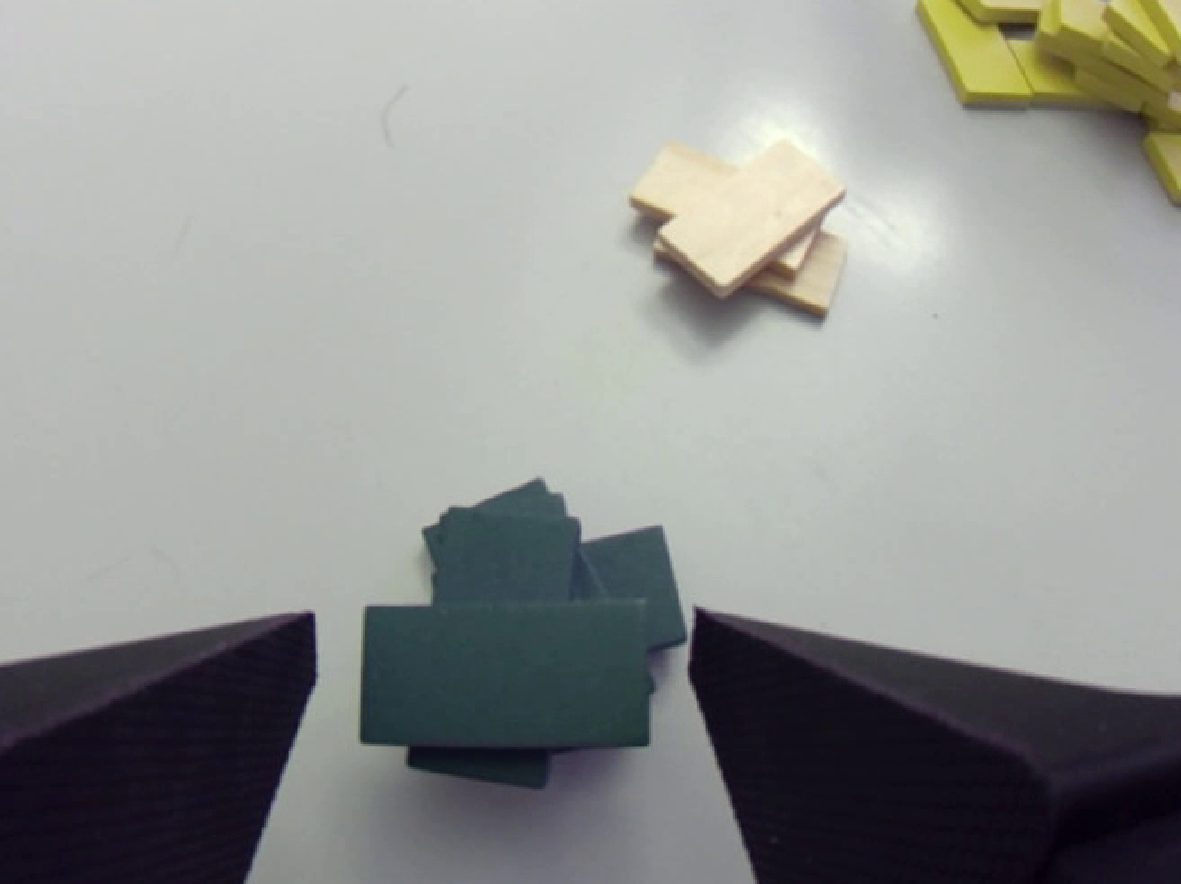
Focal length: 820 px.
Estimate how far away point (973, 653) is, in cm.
13.0
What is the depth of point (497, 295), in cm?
17.8
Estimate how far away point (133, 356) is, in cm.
19.1
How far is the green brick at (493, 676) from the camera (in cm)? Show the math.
Real size ≈ 4.3 cm
Opposite edges: (362, 679), (648, 673)
Apparent size = √((648 - 362)² + (679 - 673)²) = 286 px
Depth = focal length × real size / apparent size = 820 × 4.3 / 286 = 12.3 cm
